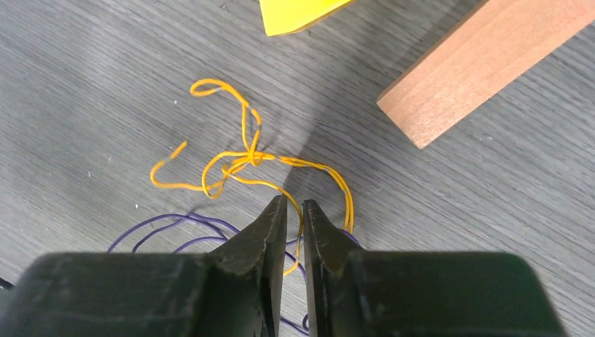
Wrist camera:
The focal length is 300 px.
[INFO] Distance (point (468, 92), point (76, 17)) (cm): 17.5
[INFO] Distance (point (417, 90), point (8, 152)) (cm): 24.8
[INFO] Distance (point (358, 229), point (212, 114)) (cm): 9.2
[INFO] greater camera distance (point (417, 90), point (358, 229)): point (358, 229)
[INFO] point (8, 152)/point (468, 92) closer to camera: point (468, 92)
